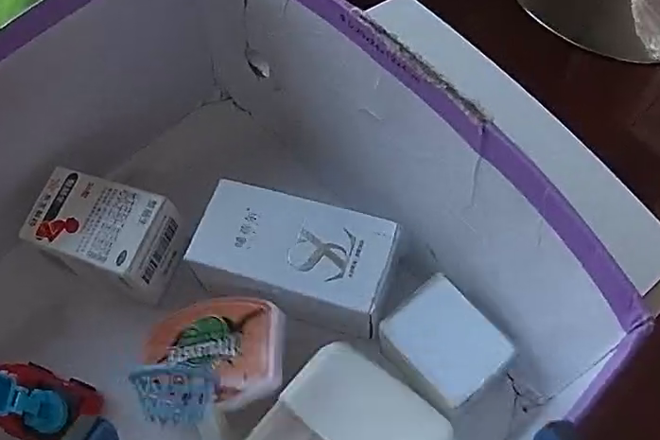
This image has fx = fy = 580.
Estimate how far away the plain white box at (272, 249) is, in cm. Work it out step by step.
True span ≈ 8.5 cm
Edges: (197, 227), (388, 284)
Span in pixels = √((388 − 197)² + (284 − 227)²) = 199 px
Distance = focal length × true span ÷ span in pixels = 580 × 8.5 ÷ 199 = 24.8 cm
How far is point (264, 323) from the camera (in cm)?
22.1
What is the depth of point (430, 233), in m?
0.23
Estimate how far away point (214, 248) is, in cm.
24.2
